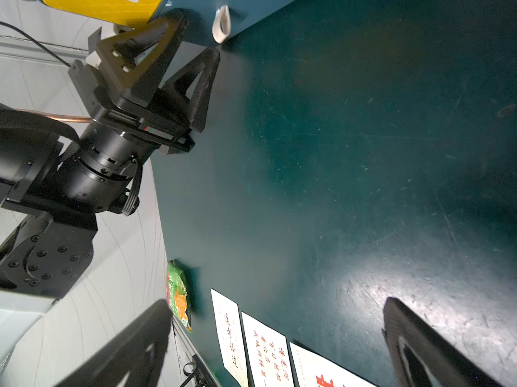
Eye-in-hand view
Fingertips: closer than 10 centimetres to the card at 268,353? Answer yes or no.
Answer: no
